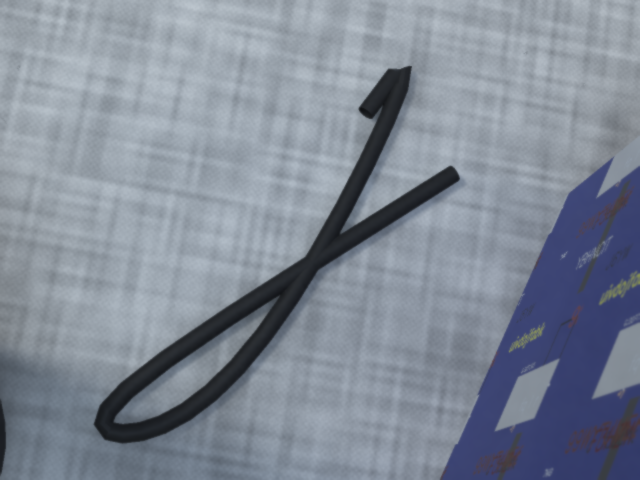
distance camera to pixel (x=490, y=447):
37.6 cm
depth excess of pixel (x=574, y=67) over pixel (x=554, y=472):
16.7 cm
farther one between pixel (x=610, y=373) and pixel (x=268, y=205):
pixel (x=268, y=205)
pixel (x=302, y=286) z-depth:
42.6 cm
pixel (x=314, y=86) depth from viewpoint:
45.1 cm
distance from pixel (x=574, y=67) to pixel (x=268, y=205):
12.7 cm
